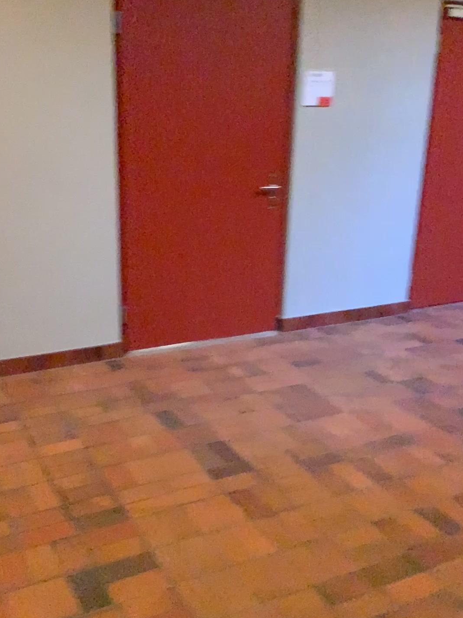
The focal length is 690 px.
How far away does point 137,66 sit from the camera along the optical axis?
12.6 feet

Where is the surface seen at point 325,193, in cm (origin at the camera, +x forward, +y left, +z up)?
(467, -64, 78)

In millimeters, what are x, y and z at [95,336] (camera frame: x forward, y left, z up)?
(4195, 829, -165)

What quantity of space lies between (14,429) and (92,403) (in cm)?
44

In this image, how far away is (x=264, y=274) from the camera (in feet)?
15.2

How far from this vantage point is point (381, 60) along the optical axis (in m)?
4.50

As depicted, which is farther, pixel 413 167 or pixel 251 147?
pixel 413 167

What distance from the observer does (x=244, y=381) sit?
12.8 feet

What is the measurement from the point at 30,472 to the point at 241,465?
90 cm

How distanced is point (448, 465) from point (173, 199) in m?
2.20

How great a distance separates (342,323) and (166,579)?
2855mm

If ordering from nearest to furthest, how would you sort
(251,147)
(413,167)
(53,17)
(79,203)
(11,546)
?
(11,546) < (53,17) < (79,203) < (251,147) < (413,167)

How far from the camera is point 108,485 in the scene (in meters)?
2.84

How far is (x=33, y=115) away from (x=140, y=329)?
1.45m

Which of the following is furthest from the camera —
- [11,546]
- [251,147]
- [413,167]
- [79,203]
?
[413,167]

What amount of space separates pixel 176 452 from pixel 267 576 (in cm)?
90

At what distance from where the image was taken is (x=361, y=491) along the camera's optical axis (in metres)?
2.85

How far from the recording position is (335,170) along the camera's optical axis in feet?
15.2

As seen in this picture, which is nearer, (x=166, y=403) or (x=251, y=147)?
(x=166, y=403)

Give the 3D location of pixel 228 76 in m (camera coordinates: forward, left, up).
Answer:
(4.13, 0.02, 1.39)

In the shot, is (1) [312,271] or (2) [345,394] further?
(1) [312,271]

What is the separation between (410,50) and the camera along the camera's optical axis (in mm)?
4527

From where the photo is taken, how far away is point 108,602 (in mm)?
2191
